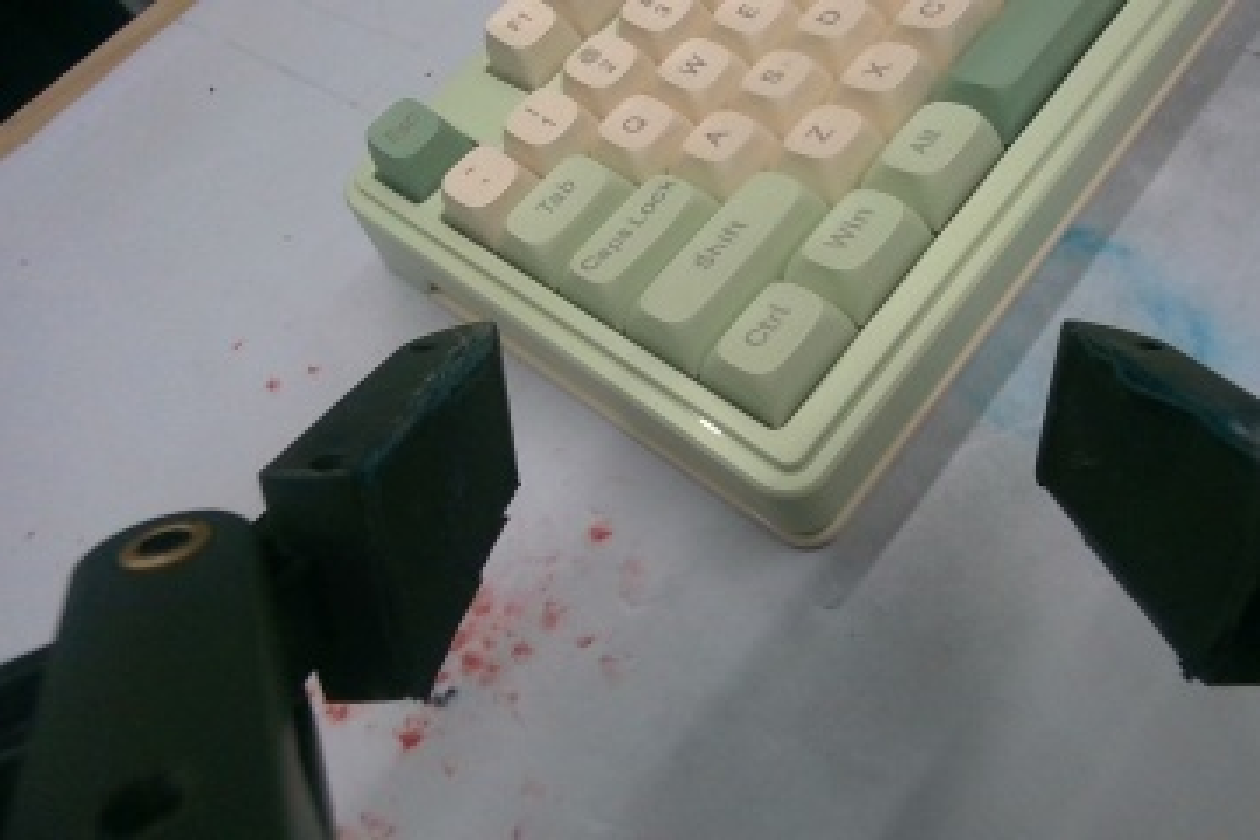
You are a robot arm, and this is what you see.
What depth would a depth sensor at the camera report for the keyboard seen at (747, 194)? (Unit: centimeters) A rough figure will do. 14 cm
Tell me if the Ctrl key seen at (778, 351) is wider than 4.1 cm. no
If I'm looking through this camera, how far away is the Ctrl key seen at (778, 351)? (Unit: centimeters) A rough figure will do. 12 cm
